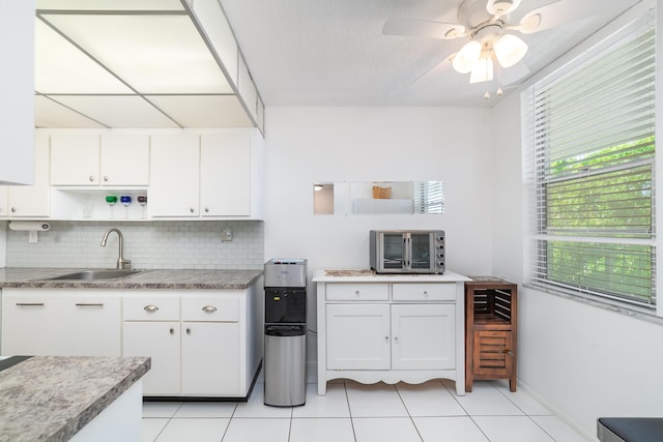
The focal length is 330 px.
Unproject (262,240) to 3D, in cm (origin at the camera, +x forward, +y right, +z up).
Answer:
(318, -66, -19)

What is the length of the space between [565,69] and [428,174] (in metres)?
1.30

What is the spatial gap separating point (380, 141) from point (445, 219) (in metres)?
1.00

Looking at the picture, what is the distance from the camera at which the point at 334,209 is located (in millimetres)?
3229

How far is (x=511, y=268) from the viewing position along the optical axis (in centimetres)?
293

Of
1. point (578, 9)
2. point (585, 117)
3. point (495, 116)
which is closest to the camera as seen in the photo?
point (578, 9)

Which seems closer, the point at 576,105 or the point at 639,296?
the point at 639,296

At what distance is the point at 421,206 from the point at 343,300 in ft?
4.12

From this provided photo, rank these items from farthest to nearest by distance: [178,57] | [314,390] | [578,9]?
[314,390], [178,57], [578,9]

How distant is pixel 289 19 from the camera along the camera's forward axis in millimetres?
1895

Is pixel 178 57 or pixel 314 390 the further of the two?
pixel 314 390

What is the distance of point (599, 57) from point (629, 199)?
923 mm

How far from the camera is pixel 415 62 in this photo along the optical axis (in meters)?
2.37

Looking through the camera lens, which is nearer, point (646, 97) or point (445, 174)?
point (646, 97)

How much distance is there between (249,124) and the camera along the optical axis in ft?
9.16

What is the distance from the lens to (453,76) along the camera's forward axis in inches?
102

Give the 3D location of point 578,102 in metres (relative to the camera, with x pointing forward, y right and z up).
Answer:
(2.23, 1.66, 0.79)

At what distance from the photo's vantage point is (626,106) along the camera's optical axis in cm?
188

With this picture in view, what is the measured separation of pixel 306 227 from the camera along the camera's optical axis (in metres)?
3.21

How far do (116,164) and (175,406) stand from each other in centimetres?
201

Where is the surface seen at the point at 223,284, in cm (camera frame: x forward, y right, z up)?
(242, -79, -46)

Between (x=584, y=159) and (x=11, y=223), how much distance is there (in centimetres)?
468

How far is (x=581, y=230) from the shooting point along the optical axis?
220 centimetres
